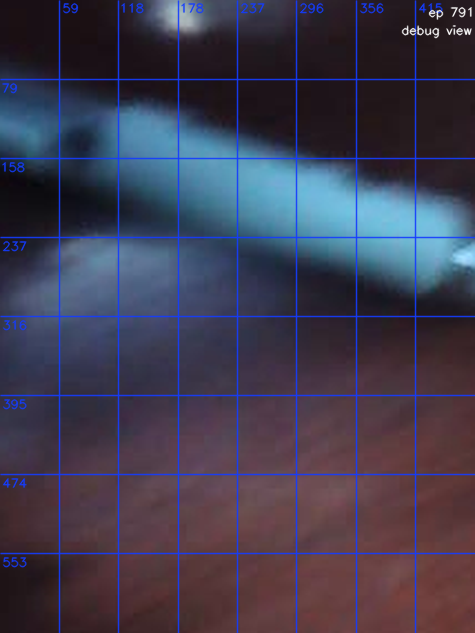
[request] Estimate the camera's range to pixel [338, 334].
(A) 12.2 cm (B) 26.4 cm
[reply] (A)
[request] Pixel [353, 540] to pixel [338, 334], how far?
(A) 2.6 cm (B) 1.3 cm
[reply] (A)
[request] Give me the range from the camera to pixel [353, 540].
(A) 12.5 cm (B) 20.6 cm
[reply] (A)
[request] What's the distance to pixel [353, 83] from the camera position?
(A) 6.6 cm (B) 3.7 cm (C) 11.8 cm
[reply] (C)
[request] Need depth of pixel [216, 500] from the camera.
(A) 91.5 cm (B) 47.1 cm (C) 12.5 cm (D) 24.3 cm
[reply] (C)
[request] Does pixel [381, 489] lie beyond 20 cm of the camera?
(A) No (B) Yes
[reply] (A)
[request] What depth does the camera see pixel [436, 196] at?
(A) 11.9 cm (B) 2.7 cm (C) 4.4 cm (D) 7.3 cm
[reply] (A)
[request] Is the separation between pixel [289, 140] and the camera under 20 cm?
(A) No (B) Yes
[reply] (B)
